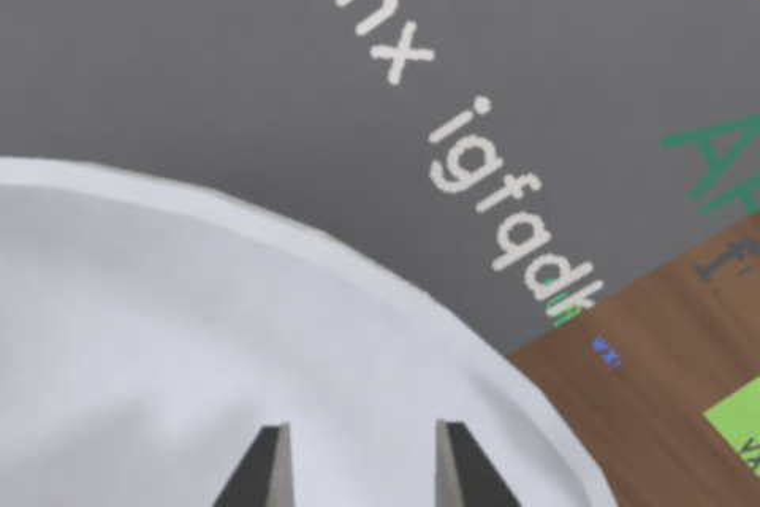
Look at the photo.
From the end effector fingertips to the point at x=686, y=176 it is 8.2 centimeters.
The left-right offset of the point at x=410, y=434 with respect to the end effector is 1.0 centimeters to the right.
